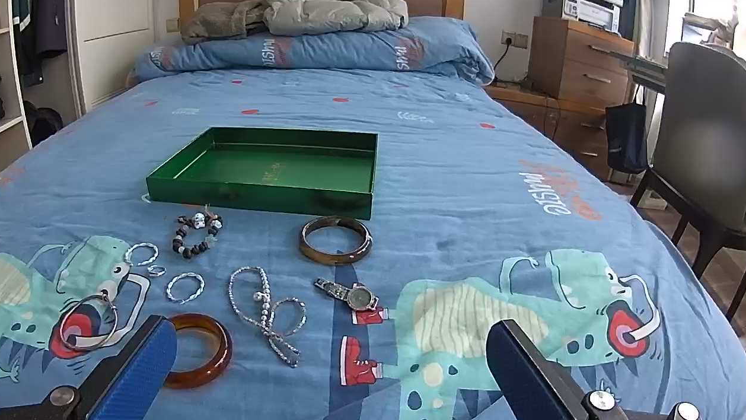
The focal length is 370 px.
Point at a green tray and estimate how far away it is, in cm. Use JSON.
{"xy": [246, 168], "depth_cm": 54.6}
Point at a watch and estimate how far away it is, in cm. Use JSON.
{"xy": [354, 296], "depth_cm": 32.0}
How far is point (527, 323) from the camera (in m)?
0.290
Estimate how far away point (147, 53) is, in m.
1.373
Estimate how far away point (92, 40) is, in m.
1.305
